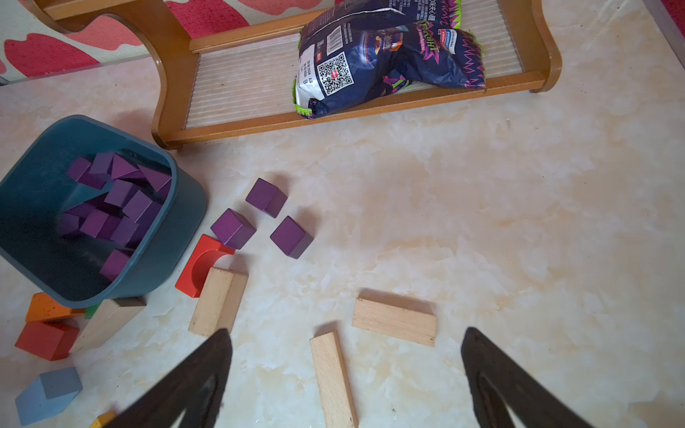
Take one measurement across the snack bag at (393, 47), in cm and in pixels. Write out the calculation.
True span ~ 19.2 cm
Edges: (297, 65), (470, 34)
Span in pixels = sqrt((470 - 297)**2 + (65 - 34)**2) = 176 px
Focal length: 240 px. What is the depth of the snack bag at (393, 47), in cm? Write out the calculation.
Distance = focal length * true span / span in pixels = 240 * 19.2 / 176 = 26.2 cm
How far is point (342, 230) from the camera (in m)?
0.27
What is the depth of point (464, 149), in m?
0.28
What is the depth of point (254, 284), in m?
0.27
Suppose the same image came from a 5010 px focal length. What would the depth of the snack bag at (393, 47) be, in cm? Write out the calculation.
Distance = focal length * true span / span in pixels = 5010 * 19.2 / 176 = 546.5 cm
